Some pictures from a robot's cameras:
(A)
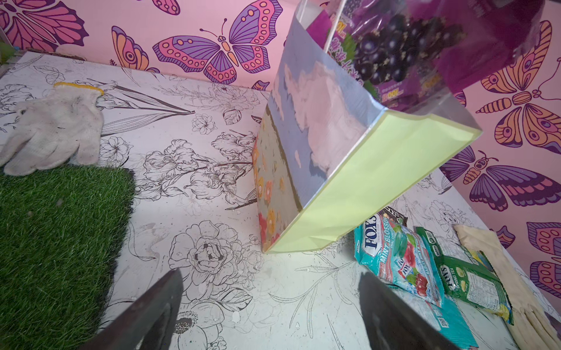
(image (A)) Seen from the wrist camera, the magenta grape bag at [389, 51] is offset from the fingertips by 10.8 centimeters to the right.
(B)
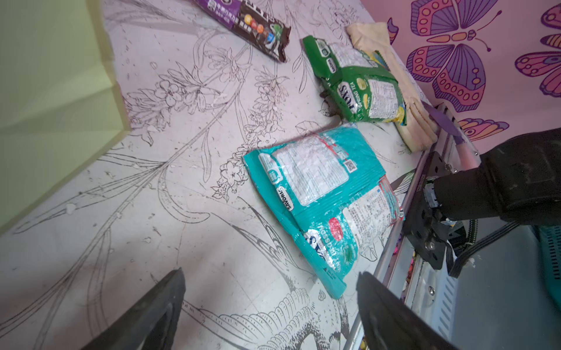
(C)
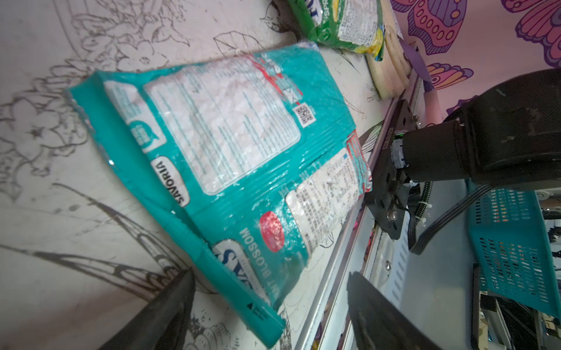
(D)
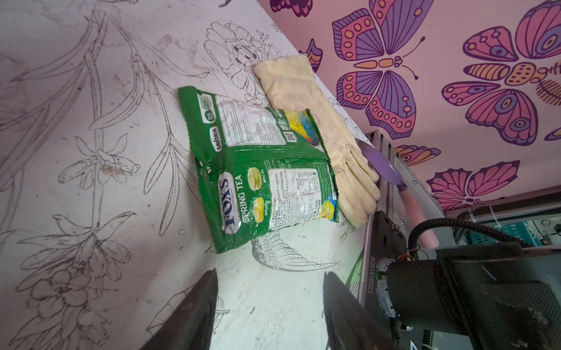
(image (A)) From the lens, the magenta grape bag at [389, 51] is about 17.8 centimeters away.
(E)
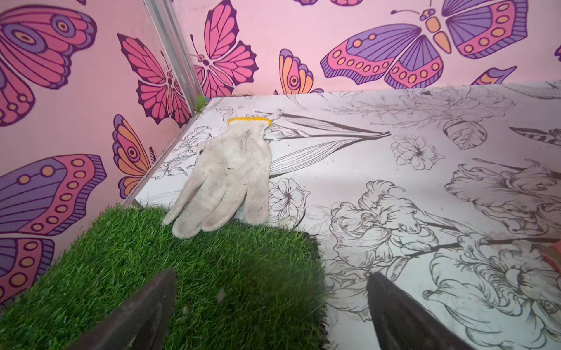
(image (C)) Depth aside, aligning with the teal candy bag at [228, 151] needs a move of 2.0 centimeters to the left and 5.6 centimeters up.
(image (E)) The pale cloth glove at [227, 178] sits 18.0 centimeters from the gripper's fingertips.
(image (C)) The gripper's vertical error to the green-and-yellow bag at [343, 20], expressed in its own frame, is 12.0 centimeters up.
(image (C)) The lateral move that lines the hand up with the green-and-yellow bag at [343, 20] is 6.1 centimeters to the right.
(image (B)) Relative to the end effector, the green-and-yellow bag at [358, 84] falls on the right.
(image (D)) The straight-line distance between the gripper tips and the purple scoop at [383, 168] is 30.2 centimeters.
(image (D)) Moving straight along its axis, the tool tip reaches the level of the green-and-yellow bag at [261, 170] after 7.9 centimeters.
